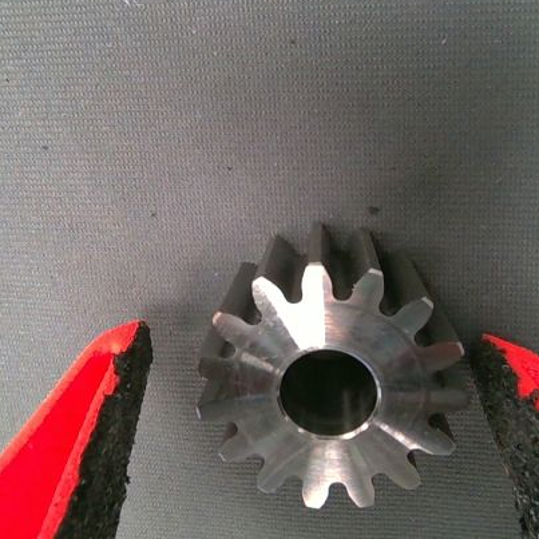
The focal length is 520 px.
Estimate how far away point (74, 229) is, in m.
0.104
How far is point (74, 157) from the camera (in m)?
0.100
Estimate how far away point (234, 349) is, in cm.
8.3
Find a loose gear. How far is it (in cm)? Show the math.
Position in the image: (329, 383)
Opposite edges: (213, 327), (455, 409)
Size in pixels = sqrt((455 - 213)^2 + (409 - 327)^2) = 256 px
True size ≈ 4.1 cm
Distance = focal length * true size / size in pixels = 520 * 4.1 / 256 = 8.3 cm
